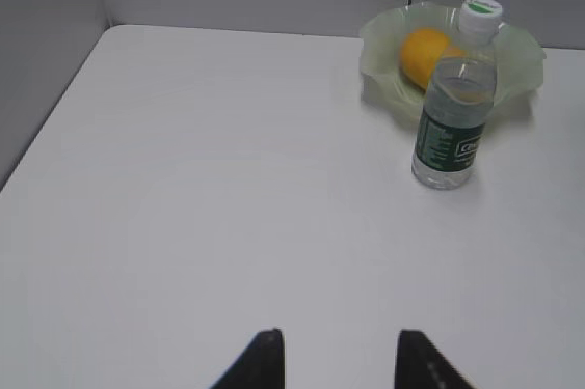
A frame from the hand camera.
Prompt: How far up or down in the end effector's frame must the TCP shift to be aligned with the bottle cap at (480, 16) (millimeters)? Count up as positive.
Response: 85

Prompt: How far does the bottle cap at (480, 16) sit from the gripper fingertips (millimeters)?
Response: 346

